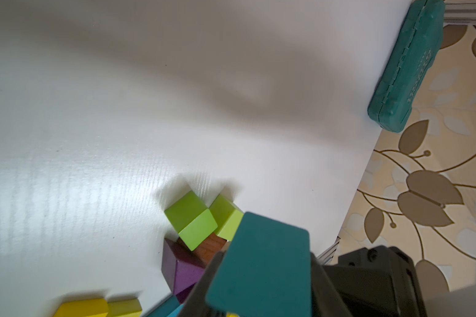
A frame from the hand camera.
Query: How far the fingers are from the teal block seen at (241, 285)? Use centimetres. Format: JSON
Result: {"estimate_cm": 3.0}
